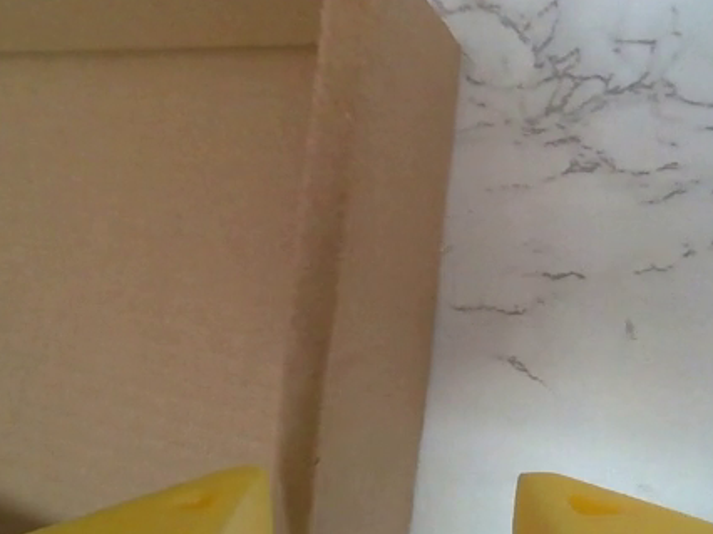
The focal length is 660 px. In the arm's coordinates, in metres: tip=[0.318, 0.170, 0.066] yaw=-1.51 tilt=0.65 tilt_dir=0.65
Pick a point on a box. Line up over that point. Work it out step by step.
Box: at (158, 87)
Where the gripper would land: (492, 437)
Gap right in the picture ≈ -0.093 m
Gap up in the picture ≈ 0.090 m
Picture right, in the arm's axes = (cos(yaw), sin(yaw)) = (cos(-1.51), sin(-1.51)) = (0.061, -0.998)
Picture up, in the arm's axes = (-sin(yaw), cos(yaw)) = (0.998, 0.061)
Move = gap right × picture right + gap up × picture up = -0.093 × (0.061, -0.998) + 0.090 × (0.998, 0.061) = (0.084, 0.098) m
Goal = tip + move = (0.318, 0.170) + (0.084, 0.098) = (0.402, 0.268) m
Distance to move = √(0.084² + 0.098²) = 0.129 m
Lined up to begin with (within 0.02 m)? 0.129 ≥ 0.02, so no
